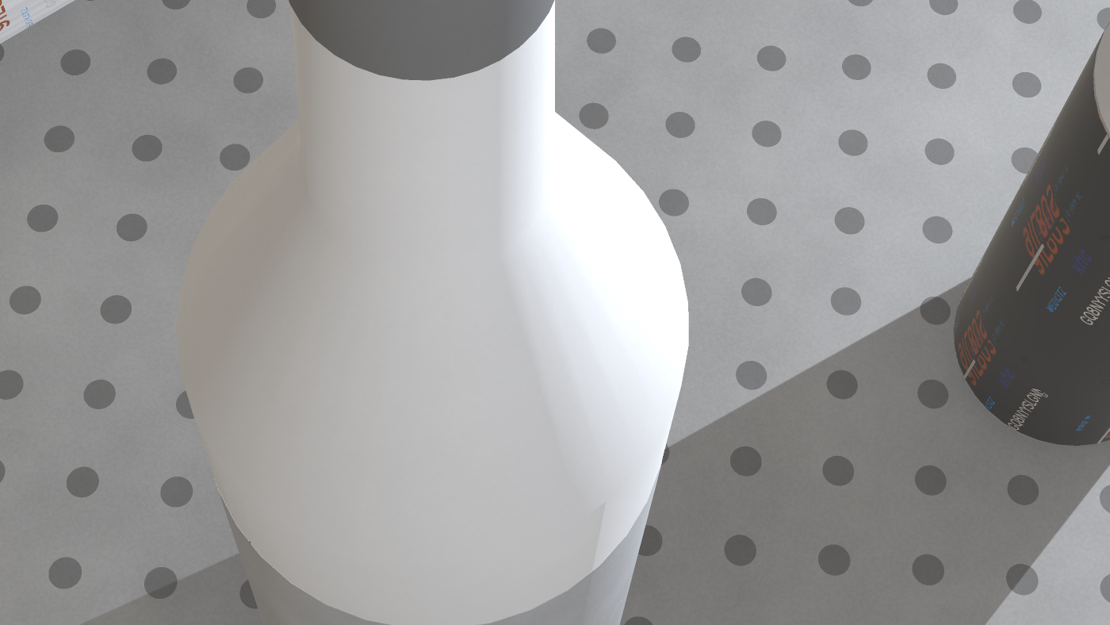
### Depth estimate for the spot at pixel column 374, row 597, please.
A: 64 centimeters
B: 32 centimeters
B

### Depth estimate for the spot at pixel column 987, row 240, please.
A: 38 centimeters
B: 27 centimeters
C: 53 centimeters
C

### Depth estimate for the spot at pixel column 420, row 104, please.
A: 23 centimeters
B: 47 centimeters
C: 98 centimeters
A

